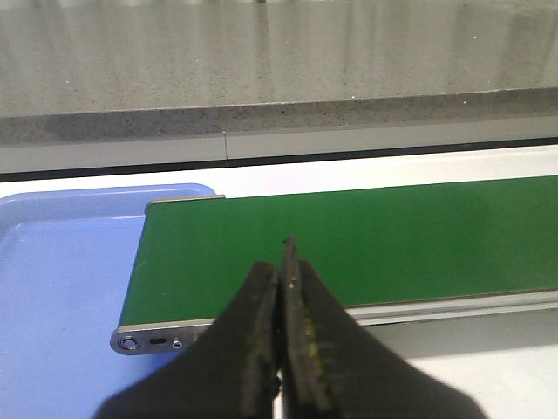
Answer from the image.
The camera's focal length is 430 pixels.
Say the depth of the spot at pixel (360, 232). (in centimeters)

~38.9 centimeters

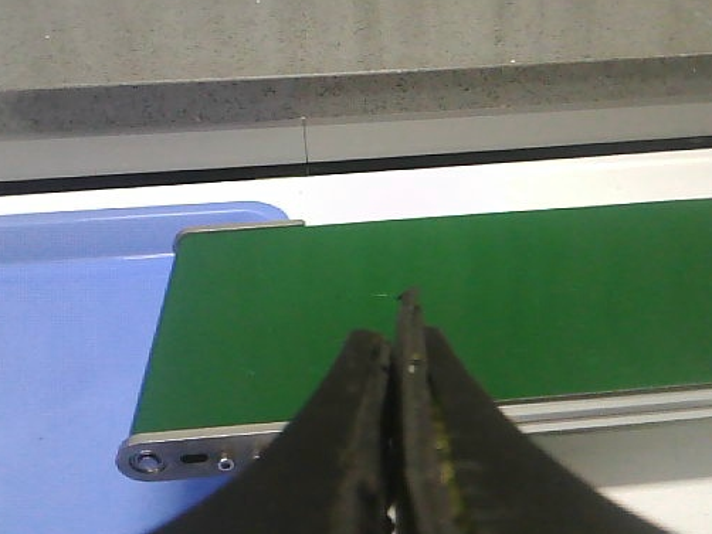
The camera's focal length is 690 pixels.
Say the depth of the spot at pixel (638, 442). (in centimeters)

~38.6 centimeters

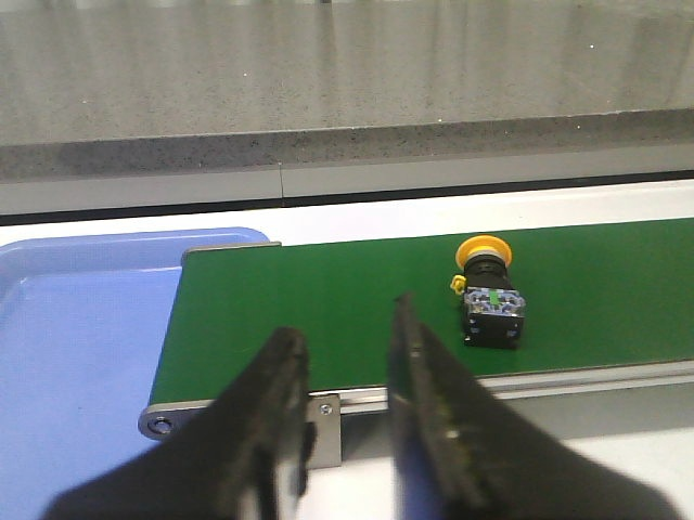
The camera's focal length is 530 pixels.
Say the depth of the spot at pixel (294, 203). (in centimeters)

~62.4 centimeters

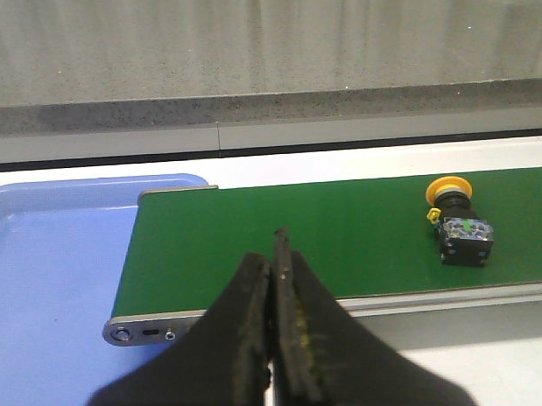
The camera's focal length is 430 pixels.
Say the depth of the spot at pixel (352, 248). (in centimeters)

~36.4 centimeters

